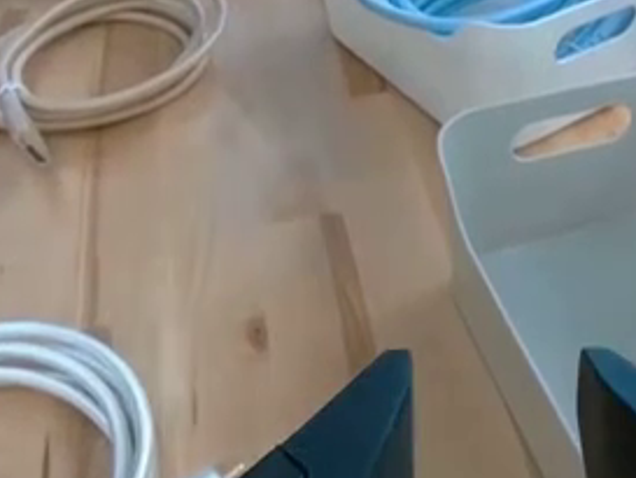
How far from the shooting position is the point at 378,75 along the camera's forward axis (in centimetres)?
46.6

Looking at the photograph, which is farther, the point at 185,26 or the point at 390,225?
the point at 185,26

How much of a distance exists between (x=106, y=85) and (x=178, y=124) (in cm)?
6.7

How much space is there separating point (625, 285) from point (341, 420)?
0.905 feet

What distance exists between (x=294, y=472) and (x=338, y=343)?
0.830ft

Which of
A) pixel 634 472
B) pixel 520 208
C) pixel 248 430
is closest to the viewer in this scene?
pixel 634 472

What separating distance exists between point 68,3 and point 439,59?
266 mm

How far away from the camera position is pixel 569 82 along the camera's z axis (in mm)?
377

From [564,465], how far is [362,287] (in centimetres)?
13.4

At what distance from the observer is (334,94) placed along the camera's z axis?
45.5 cm

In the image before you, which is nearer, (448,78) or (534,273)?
(534,273)

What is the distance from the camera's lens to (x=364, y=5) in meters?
0.41

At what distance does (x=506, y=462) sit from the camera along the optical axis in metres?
0.27

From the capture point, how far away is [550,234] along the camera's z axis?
345 mm

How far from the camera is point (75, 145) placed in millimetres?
440

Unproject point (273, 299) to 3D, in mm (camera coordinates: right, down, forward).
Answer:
(-18, 27, 344)

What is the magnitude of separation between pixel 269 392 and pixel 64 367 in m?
0.08

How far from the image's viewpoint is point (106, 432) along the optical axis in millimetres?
296

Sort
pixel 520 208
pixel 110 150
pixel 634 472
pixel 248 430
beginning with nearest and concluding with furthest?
pixel 634 472
pixel 248 430
pixel 520 208
pixel 110 150

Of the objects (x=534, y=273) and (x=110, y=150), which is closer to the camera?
(x=534, y=273)

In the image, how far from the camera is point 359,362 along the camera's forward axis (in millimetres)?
314

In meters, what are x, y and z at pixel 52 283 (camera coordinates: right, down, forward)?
(-0.118, 0.021, 0.366)

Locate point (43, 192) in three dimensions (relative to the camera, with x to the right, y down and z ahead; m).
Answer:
(-0.137, -0.023, 0.414)
